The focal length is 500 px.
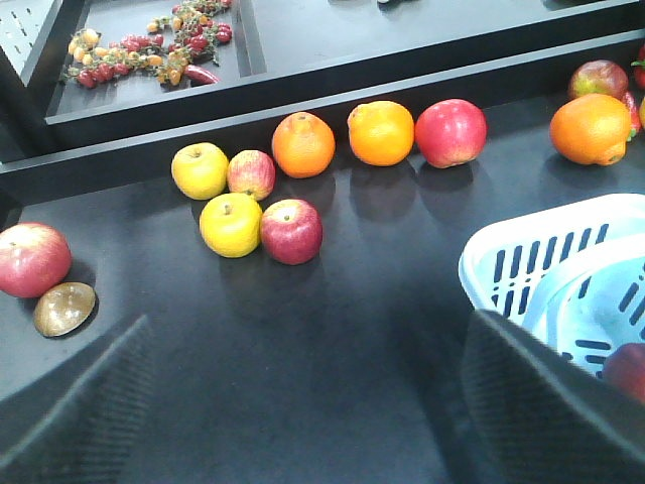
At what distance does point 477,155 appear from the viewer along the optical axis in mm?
721

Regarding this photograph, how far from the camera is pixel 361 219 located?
665 mm

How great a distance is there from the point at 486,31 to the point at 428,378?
58.9 cm

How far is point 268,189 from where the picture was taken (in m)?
0.689

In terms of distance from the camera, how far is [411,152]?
0.745 m

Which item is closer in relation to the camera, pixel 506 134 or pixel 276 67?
pixel 506 134

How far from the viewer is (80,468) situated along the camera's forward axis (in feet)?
0.276

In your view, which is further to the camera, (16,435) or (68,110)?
(68,110)

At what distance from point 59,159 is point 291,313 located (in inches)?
16.68

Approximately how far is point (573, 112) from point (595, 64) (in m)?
0.132

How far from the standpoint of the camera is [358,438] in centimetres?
47.0

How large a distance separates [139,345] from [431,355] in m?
0.452

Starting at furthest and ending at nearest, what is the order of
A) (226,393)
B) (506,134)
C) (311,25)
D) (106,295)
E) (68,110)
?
(311,25), (68,110), (506,134), (106,295), (226,393)

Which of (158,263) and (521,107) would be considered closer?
(158,263)

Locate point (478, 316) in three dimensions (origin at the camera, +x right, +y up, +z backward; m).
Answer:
(0.039, -0.022, -0.116)

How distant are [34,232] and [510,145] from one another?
0.647 meters

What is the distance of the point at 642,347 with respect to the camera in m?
0.431

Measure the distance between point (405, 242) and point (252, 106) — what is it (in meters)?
0.373

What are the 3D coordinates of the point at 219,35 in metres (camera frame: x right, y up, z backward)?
(-0.192, 0.388, -1.056)

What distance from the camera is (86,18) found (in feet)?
4.062

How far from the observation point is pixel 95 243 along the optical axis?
2.284 feet

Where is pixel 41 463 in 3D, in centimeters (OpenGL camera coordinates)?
(-3.9, -3.5, -7.2)

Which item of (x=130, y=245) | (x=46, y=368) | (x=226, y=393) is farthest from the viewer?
(x=130, y=245)
